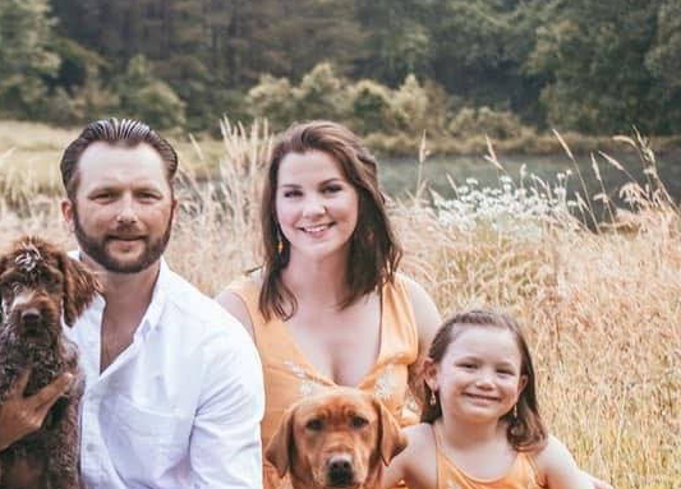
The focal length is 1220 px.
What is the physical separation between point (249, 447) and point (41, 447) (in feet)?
2.34

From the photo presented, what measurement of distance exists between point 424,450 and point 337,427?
603 millimetres

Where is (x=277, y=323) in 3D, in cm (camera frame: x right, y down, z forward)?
(-22, 28, 422)

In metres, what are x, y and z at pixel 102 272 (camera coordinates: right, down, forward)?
(-0.72, 0.08, 3.64)

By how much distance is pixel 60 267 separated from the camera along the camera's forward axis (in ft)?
10.1

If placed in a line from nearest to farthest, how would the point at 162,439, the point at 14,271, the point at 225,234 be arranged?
the point at 14,271 < the point at 162,439 < the point at 225,234

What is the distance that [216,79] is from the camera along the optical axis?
17165 millimetres

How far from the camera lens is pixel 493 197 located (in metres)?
7.97

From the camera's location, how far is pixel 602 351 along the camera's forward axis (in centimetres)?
619

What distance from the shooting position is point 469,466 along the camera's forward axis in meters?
3.82

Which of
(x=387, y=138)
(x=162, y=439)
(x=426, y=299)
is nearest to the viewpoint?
(x=162, y=439)

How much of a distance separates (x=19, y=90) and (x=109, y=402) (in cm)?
1836

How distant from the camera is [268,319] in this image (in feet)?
13.9

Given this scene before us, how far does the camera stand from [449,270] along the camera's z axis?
289 inches

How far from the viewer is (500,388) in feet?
12.2

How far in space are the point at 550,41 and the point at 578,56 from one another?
36 centimetres

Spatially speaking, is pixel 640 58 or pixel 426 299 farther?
pixel 640 58

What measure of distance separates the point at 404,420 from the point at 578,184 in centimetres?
505

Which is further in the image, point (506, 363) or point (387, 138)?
point (387, 138)

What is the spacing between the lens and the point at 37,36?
1978 centimetres

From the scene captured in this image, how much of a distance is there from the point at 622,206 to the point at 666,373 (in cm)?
286

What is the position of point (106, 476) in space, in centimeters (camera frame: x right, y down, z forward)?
(-69, 69, 353)

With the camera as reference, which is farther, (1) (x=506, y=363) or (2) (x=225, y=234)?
(2) (x=225, y=234)
